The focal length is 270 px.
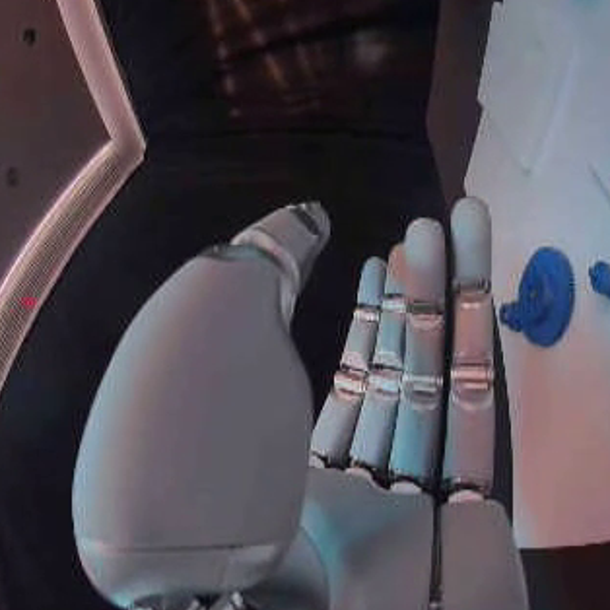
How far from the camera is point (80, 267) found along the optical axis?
3.105ft

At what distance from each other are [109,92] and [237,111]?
2.698 feet

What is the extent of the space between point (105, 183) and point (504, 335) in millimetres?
1675

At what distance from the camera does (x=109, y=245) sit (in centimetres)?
99.5

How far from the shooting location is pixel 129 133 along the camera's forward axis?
126.7cm

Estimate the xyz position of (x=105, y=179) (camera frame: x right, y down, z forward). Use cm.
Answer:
(-108.4, -56.2, 114.8)

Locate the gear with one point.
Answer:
(542, 296)

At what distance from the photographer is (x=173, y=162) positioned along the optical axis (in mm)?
1285

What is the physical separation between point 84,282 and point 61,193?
459 millimetres

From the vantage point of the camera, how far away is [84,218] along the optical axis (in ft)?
3.416

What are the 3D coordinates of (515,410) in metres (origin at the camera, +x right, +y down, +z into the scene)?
(0.185, 0.072, 0.182)

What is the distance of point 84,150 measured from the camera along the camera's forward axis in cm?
104.2

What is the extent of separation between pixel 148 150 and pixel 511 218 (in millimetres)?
1859

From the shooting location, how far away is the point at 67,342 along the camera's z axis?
756mm

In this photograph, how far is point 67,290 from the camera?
0.882 metres
